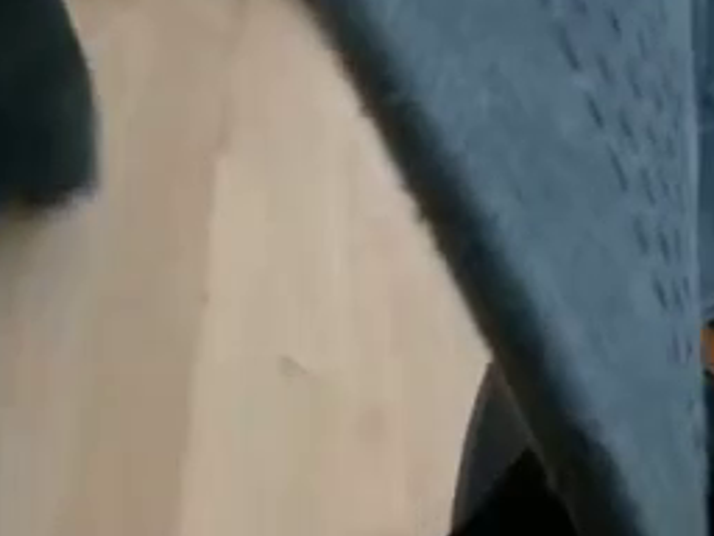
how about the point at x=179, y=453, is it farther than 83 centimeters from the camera no
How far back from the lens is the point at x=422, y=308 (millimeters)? approx. 561 millimeters
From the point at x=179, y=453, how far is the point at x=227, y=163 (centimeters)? approx. 16.2 centimeters
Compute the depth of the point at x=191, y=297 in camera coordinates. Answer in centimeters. approx. 40.3 centimeters
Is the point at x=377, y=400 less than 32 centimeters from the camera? no
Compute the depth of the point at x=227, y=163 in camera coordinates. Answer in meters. approx. 0.467 meters
